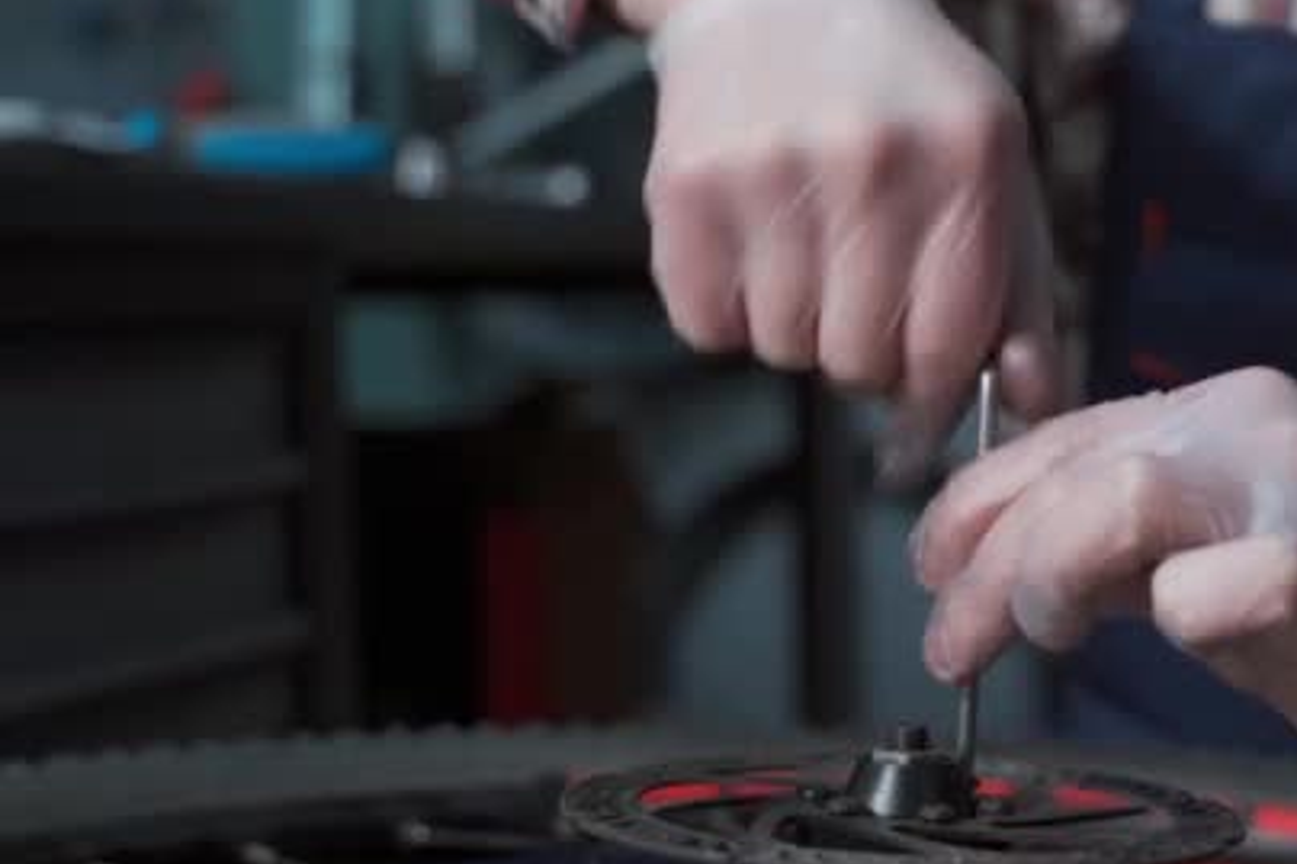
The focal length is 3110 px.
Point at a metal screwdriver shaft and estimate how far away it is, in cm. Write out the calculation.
Location: (977, 679)
Opposite edges: (964, 769), (987, 367)
Apparent size = √((987 − 964)² + (769 − 367)²) = 403 px
Physical size ≈ 9.3 cm
Depth = focal length × physical size ÷ apparent size = 3110 × 9.3 ÷ 403 = 71.8 cm
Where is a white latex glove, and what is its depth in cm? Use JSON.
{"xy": [1256, 576], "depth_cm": 65.9}
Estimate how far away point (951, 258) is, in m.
0.80
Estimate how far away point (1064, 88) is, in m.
1.14
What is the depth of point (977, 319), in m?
0.80
